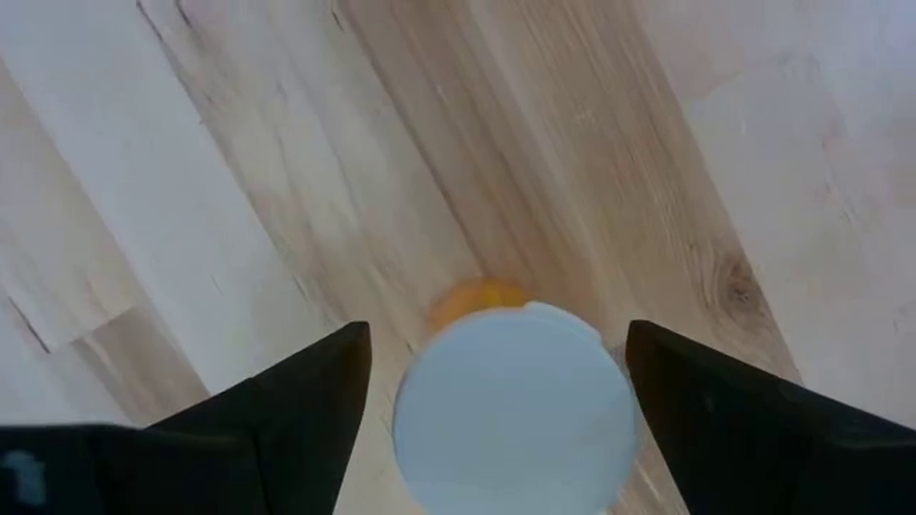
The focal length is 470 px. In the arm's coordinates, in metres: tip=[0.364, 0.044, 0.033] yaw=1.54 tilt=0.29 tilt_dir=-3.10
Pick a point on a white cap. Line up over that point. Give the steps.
White cap: at (517, 442)
Where the gripper would land: (504, 343)
Error right in the image: about 0.000 m
Error up in the image: about -0.012 m
Image right, in the arm's axes = (cos(yaw), sin(yaw)) = (cos(1.54), sin(1.54)) = (0.031, 1.000)
Image up, in the arm's axes = (-sin(yaw), cos(yaw)) = (-1.000, 0.031)
Move = error right * image right + error up * image up = 0.000 * (0.031, 1.000) + (-0.012) * (-1.000, 0.031) = (0.012, 0.000) m
Target = tip + move = (0.364, 0.044) + (0.012, 0.000) = (0.376, 0.044) m
Distance to move = sqrt(0.012^2 + 0.000^2) = 0.012 m
Lined up before the move (within 0.02 m)? 0.012 < 0.02, so yes
